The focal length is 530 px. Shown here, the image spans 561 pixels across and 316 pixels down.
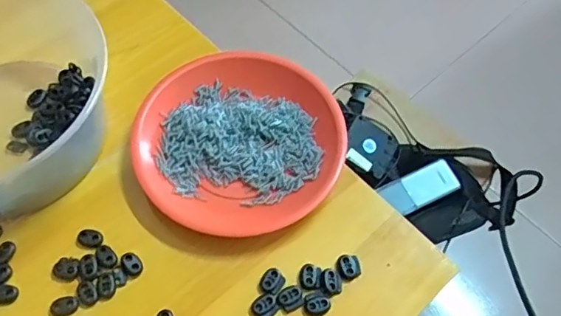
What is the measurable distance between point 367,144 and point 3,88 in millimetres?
483

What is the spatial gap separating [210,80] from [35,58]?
0.183 meters

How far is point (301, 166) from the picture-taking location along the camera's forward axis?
1.630ft

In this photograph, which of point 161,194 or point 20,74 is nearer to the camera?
point 161,194

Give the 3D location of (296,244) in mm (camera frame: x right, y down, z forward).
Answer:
(14, 76, 462)

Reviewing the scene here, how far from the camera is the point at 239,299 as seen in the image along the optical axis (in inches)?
17.42

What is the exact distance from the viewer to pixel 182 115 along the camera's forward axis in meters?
0.507

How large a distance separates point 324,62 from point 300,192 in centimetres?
85.5

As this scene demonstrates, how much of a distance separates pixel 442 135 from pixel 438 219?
0.582 feet

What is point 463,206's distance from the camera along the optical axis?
2.502 feet

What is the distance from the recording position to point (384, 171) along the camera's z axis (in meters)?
0.783

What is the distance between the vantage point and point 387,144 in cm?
80.7

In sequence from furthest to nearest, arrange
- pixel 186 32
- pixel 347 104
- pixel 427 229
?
pixel 347 104
pixel 427 229
pixel 186 32

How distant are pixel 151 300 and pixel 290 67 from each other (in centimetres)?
25.4

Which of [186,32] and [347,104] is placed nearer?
[186,32]

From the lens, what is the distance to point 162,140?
0.501 meters

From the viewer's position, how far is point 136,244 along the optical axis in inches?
18.10

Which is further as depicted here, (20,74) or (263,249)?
(20,74)

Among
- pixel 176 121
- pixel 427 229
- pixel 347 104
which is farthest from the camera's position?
pixel 347 104

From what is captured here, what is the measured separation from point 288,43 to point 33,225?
3.162 feet

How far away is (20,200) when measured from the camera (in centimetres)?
45.3

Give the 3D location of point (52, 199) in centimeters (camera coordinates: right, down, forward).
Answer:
(-20.4, 3.7, 47.1)

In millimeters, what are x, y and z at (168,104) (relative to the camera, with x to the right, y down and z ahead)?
(-110, -53, 517)
